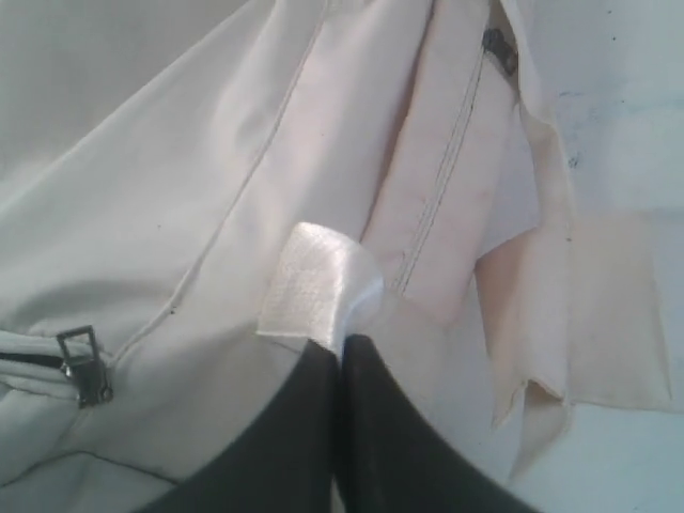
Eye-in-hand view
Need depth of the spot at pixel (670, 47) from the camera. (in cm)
35.0
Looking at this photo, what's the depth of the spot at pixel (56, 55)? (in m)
0.309
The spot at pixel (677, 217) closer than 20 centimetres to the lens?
no
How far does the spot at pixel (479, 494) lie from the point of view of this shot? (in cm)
6.3
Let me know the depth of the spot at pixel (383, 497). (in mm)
61
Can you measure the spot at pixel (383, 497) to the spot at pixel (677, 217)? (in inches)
12.4
